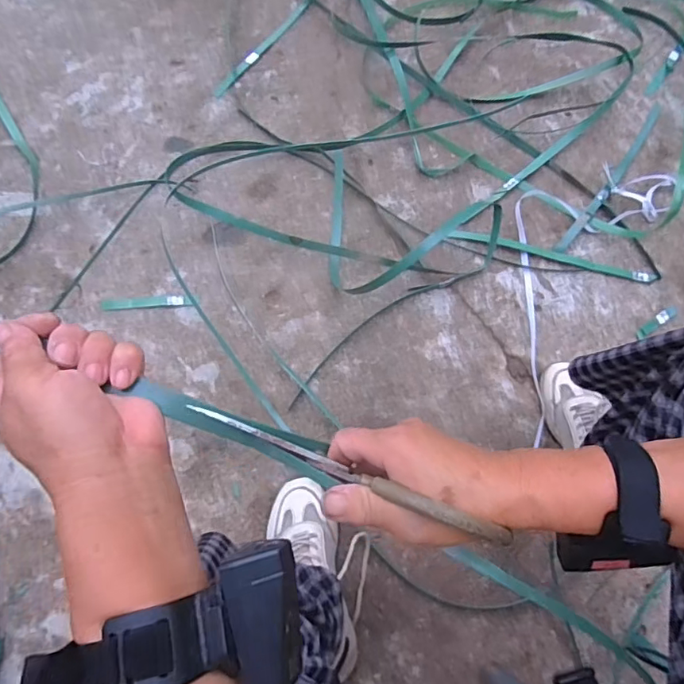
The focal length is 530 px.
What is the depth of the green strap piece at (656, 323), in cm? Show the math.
Edges: (636, 336), (676, 309)
Physical span ≈ 7.9 cm
Apparent span = √((676 − 636)² + (336 − 309)²) = 48 px
Distance = focal length × physical span ÷ apparent span = 530 × 7.9 ÷ 48 = 87.2 cm
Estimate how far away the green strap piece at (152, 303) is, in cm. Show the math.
Edges: (101, 306), (190, 301)
Physical span ≈ 14.3 cm
Apparent span = √((190 − 101)² + (306 − 301)²) = 89 px
Distance = focal length × physical span ÷ apparent span = 530 × 14.3 ÷ 89 = 85.2 cm
